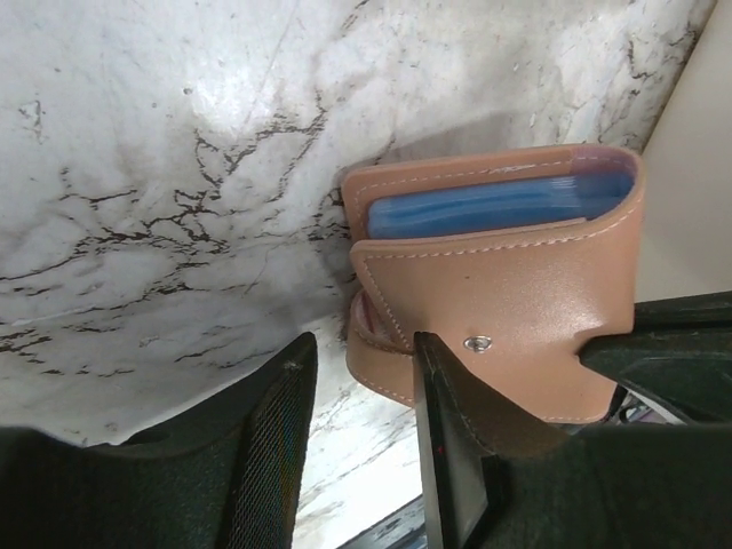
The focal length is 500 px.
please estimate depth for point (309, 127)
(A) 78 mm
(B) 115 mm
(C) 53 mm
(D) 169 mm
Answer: B
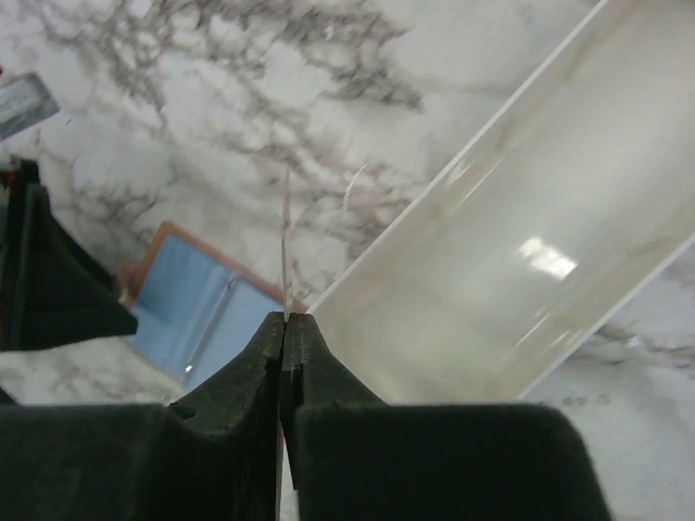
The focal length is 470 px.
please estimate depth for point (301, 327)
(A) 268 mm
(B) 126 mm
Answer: B
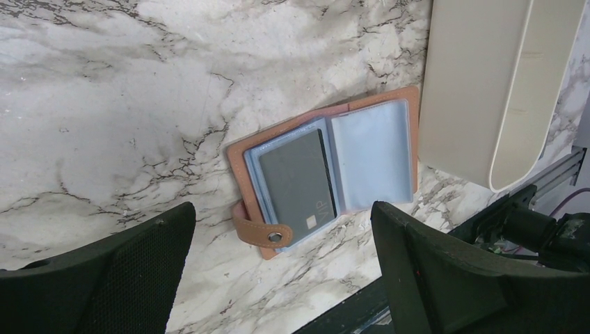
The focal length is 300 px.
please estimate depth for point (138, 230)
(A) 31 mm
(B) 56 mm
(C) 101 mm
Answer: C
